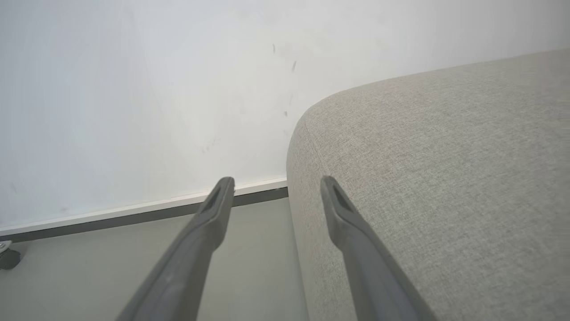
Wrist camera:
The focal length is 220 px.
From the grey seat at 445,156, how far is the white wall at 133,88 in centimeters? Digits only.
51.6
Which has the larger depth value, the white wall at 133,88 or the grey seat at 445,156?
white wall
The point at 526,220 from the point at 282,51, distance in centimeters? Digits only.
40.7
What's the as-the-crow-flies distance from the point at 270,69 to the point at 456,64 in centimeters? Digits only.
37.4
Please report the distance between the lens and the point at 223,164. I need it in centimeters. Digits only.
54.2
